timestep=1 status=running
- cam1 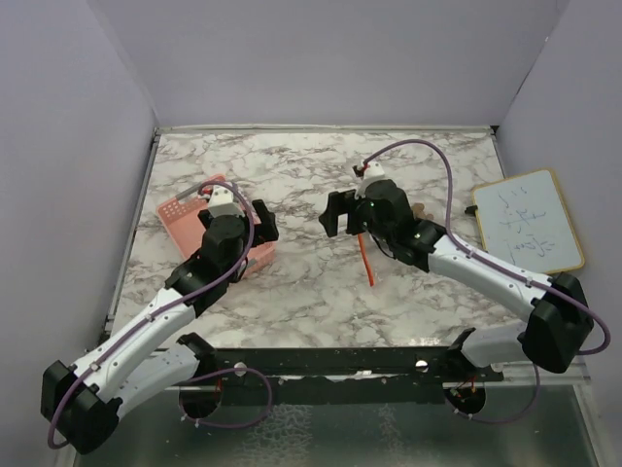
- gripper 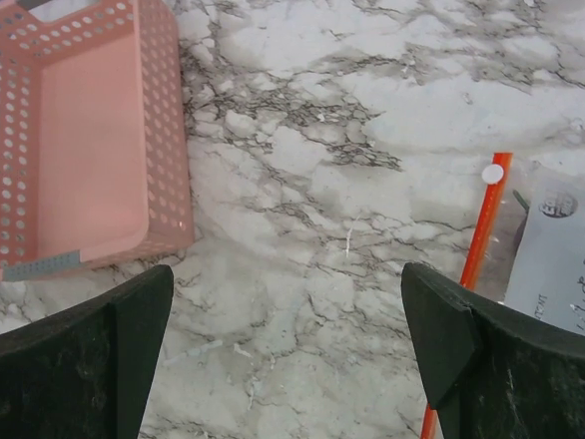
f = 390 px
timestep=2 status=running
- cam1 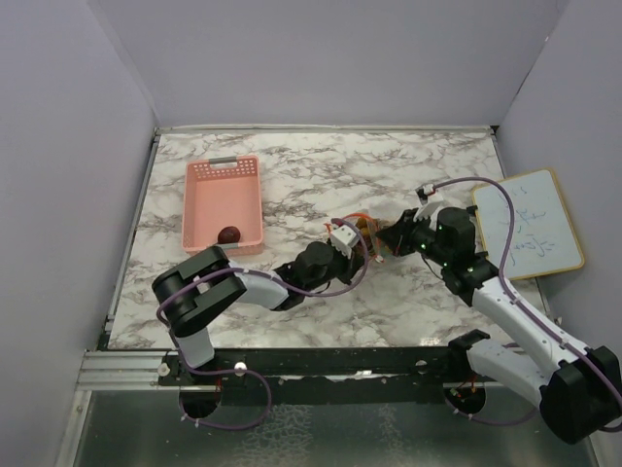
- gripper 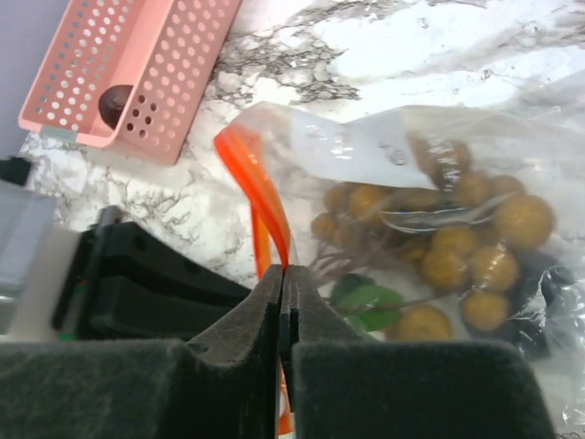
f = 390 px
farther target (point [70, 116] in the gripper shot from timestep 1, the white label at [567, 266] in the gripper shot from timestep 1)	point [70, 116] in the gripper shot from timestep 1
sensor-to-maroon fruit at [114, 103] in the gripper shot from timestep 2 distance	17 inches
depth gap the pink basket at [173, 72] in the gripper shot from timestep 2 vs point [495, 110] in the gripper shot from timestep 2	5 inches
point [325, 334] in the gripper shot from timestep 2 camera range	3 inches
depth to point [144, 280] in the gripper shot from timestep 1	5 inches
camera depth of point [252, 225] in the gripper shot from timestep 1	14 inches
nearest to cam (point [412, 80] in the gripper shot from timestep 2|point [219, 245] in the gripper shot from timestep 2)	point [412, 80] in the gripper shot from timestep 2
